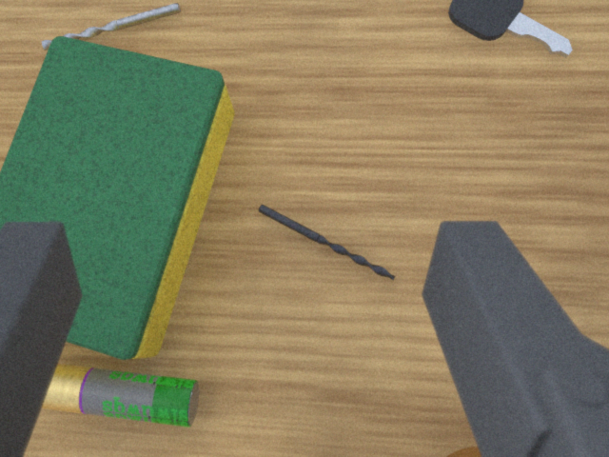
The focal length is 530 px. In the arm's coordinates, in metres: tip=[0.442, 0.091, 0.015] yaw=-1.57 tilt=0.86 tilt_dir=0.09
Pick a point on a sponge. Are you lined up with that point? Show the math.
Sponge: at (115, 182)
Spot straight below the gripper: (281, 298)
Gap right in the image: about -0.049 m
Gap up in the image: about 0.034 m
Image right, in the arm's axes = (cos(yaw), sin(yaw)) = (cos(-1.57), sin(-1.57)) = (0.001, -1.000)
Image up, in the arm's axes = (-sin(yaw), cos(yaw)) = (1.000, 0.001)
Move = gap right * image right + gap up * image up = -0.049 * (0.001, -1.000) + 0.034 * (1.000, 0.001) = (0.034, 0.049) m
Target = tip + move = (0.442, 0.091) + (0.034, 0.049) = (0.476, 0.140) m
Length of the move = sqrt(0.034^2 + 0.049^2) = 0.060 m
Lined up (within 0.02 m)? 0.060 >= 0.02, so no
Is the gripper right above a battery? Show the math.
Battery: at (124, 395)
Spot straight below the gripper: (281, 298)
Gap right in the image: about -0.048 m
Gap up in the image: about -0.030 m
Image right, in the arm's axes = (cos(yaw), sin(yaw)) = (cos(-1.57), sin(-1.57)) = (0.001, -1.000)
Image up, in the arm's axes = (-sin(yaw), cos(yaw)) = (1.000, 0.001)
Move = gap right * image right + gap up * image up = -0.048 * (0.001, -1.000) + (-0.030) * (1.000, 0.001) = (-0.030, 0.048) m
Target = tip + move = (0.442, 0.091) + (-0.030, 0.048) = (0.412, 0.139) m
Length of the move = sqrt((-0.030)^2 + 0.048^2) = 0.057 m
Lined up (within 0.02 m)? 0.057 >= 0.02, so no
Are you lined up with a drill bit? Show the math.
Drill bit: at (322, 240)
Spot straight below the gripper: (281, 298)
Gap right in the image: about 0.014 m
Gap up in the image: about 0.019 m
Image right, in the arm's axes = (cos(yaw), sin(yaw)) = (cos(-1.57), sin(-1.57)) = (0.001, -1.000)
Image up, in the arm's axes = (-sin(yaw), cos(yaw)) = (1.000, 0.001)
Move = gap right * image right + gap up * image up = 0.014 * (0.001, -1.000) + 0.019 * (1.000, 0.001) = (0.019, -0.014) m
Target = tip + move = (0.442, 0.091) + (0.019, -0.014) = (0.461, 0.077) m
Length of the move = sqrt(0.019^2 + (-0.014)^2) = 0.024 m
Lined up (within 0.02 m)? 0.024 >= 0.02, so no
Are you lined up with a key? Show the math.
Key: at (502, 20)
Spot straight below the gripper: (281, 298)
Gap right in the image: about 0.079 m
Gap up in the image: about 0.096 m
Image right, in the arm's axes = (cos(yaw), sin(yaw)) = (cos(-1.57), sin(-1.57)) = (0.001, -1.000)
Image up, in the arm's axes = (-sin(yaw), cos(yaw)) = (1.000, 0.001)
Move = gap right * image right + gap up * image up = 0.079 * (0.001, -1.000) + 0.096 * (1.000, 0.001) = (0.096, -0.079) m
Target = tip + move = (0.442, 0.091) + (0.096, -0.079) = (0.538, 0.012) m
Length of the move = sqrt(0.096^2 + (-0.079)^2) = 0.124 m
Lined up (within 0.02 m)? 0.124 >= 0.02, so no
